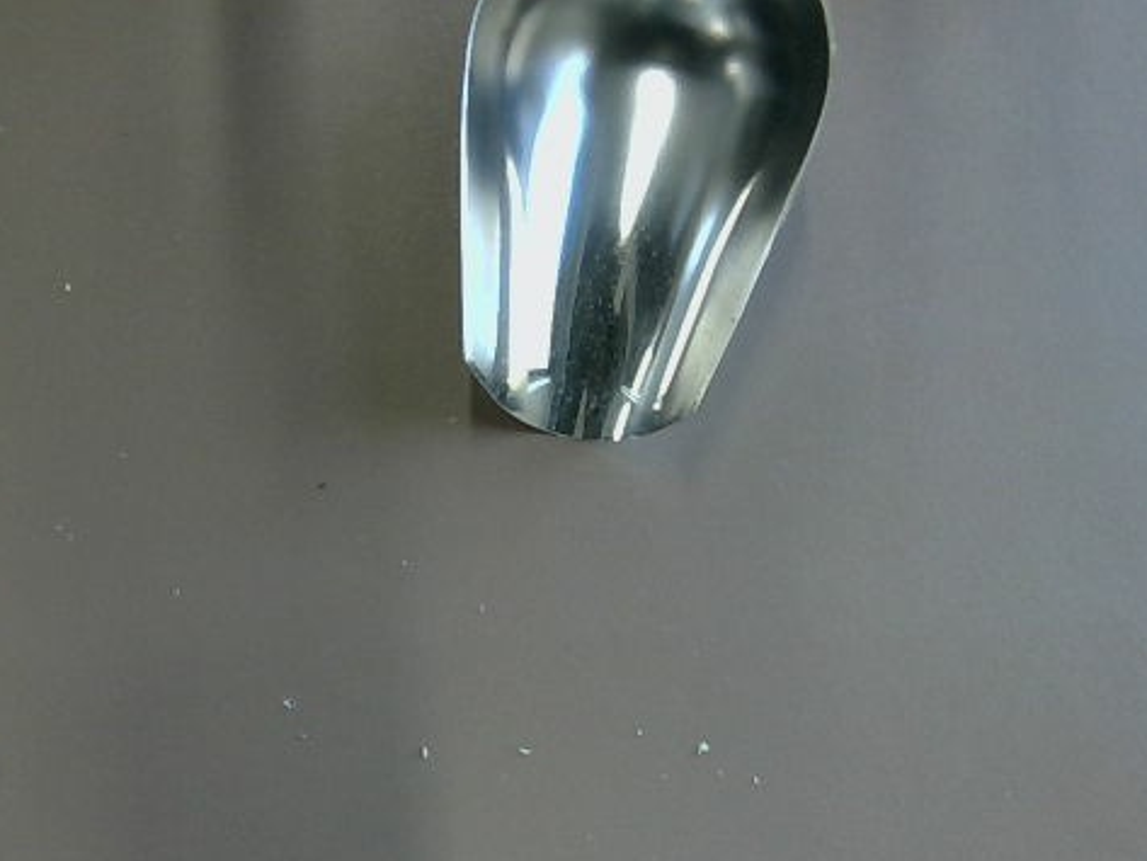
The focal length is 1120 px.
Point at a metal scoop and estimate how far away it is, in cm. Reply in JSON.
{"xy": [648, 54], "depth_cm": 31.0}
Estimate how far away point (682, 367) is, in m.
0.312
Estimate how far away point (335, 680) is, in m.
0.328
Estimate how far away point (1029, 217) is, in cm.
33.3
